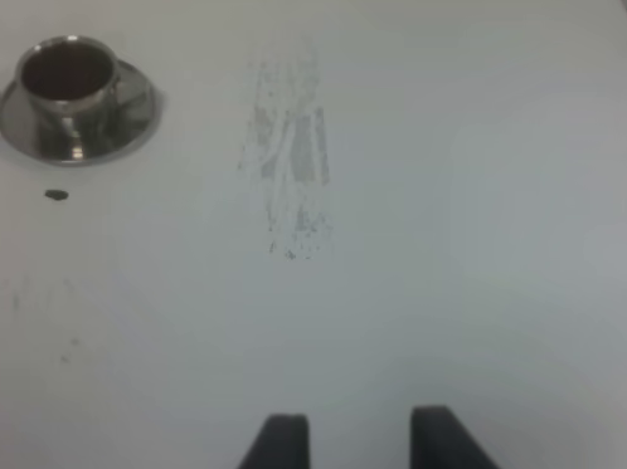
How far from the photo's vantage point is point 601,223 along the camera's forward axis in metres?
0.46

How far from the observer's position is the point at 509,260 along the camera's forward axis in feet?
1.43

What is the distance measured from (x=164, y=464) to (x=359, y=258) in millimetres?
155

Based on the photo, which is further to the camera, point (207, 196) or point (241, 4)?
point (241, 4)

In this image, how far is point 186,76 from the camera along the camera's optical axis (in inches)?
20.21

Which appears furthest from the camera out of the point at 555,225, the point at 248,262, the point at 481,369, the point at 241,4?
the point at 241,4

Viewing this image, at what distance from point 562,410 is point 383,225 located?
142 mm

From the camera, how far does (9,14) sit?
0.54 meters

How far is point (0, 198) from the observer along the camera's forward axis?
442 mm

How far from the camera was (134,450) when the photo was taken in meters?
0.35

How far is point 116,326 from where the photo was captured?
395 mm

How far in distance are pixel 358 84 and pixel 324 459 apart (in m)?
0.27

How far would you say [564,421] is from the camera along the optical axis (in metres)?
0.38

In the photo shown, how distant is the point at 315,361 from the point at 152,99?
21.0 cm

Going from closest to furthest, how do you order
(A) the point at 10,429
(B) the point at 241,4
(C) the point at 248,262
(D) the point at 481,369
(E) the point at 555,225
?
1. (A) the point at 10,429
2. (D) the point at 481,369
3. (C) the point at 248,262
4. (E) the point at 555,225
5. (B) the point at 241,4

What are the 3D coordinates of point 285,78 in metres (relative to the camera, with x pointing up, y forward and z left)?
(0.106, 0.518, 0.019)

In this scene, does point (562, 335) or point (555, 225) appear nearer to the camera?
point (562, 335)

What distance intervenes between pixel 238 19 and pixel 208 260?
214 mm

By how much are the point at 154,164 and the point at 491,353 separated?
0.23m

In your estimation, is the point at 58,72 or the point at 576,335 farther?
the point at 58,72

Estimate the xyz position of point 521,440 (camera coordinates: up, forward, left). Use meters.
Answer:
(-0.101, 0.368, -0.102)

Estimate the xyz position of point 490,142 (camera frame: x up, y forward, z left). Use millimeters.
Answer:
(59, 492, -114)

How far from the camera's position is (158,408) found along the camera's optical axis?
36.8cm
